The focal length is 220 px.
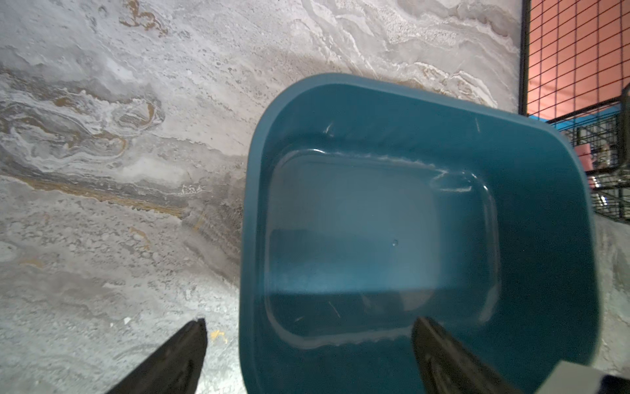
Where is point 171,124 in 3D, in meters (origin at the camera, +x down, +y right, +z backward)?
(-0.046, -0.092, -0.145)

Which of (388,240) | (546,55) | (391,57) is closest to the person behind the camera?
(388,240)

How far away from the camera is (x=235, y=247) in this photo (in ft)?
0.488

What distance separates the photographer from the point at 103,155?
0.133 meters

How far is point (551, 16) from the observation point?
24.2 cm

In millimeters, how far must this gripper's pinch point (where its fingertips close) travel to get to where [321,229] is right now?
75

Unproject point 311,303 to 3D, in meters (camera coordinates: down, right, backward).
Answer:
(0.069, 0.000, -0.156)

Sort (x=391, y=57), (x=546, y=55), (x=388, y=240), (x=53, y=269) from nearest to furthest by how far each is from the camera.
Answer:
(x=53, y=269), (x=388, y=240), (x=391, y=57), (x=546, y=55)

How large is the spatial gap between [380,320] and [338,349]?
0.039 metres

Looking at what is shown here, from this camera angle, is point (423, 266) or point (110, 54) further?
point (423, 266)

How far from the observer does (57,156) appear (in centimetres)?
12.7

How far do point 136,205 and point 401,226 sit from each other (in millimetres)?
189

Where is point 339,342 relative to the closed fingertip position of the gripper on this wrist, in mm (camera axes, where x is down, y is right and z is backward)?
(45, 21, -62)

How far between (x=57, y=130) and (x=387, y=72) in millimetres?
238

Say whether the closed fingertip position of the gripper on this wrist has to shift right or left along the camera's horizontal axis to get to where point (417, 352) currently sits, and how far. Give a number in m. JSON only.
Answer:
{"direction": "right", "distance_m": 0.046}

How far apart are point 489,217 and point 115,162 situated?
0.987 feet

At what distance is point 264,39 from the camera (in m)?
0.169

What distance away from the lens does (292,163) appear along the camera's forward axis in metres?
0.163

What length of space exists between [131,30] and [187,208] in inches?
4.55

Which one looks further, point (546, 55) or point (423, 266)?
point (546, 55)

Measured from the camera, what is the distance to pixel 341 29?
7.47 inches

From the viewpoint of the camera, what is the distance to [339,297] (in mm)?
162

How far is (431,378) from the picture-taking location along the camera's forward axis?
84mm

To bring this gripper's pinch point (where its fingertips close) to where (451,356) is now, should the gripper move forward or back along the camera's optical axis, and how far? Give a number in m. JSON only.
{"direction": "back", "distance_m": 0.024}

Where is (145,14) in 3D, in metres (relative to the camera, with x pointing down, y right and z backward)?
(-0.116, -0.110, -0.147)

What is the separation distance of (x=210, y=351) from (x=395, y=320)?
0.134m

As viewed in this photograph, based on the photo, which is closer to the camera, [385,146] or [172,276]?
[172,276]
